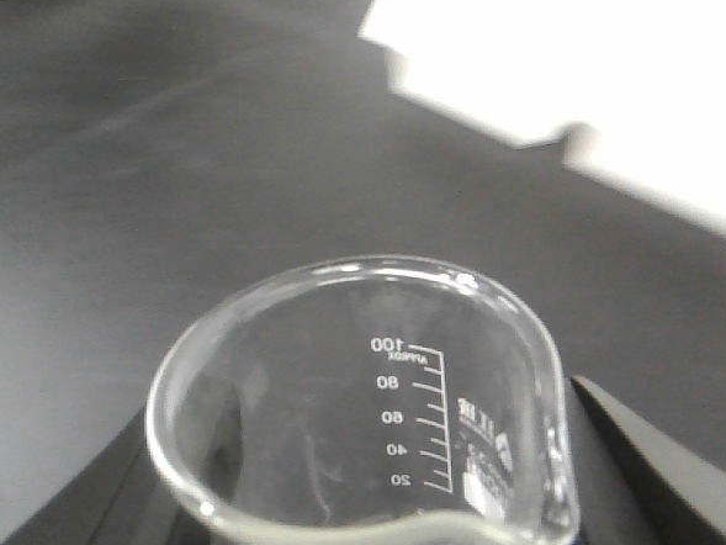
What's the distance to the point at (49, 231) from the camera position? Reply in plain English. Answer: Measured from the camera, the point at (49, 231) is 40.3 cm away.
I need the actual distance from the point at (412, 105) to the point at (148, 377), not the on-screen one. Reply in plain English. Answer: The point at (412, 105) and the point at (148, 377) sit about 29.2 cm from each other.
Please tell me the depth of the point at (401, 220) as seen from the camera. Reply in plain English. Answer: From the lens, the point at (401, 220) is about 39.2 cm away.
Which is the closer of the two, the point at (412, 105) or the point at (62, 333)? Reply in plain English. Answer: The nearer to the camera, of the point at (412, 105) and the point at (62, 333), is the point at (62, 333).
Which one is more in the foreground, the point at (148, 377) or the point at (420, 446)? Reply in plain English. Answer: Comparing the point at (148, 377) and the point at (420, 446), the smaller distance from the camera belongs to the point at (420, 446).
Where along the depth axis is the point at (623, 78), counting from the camera? Reply in plain English. Answer: From the viewpoint of this photo, the point at (623, 78) is 35.1 cm away.
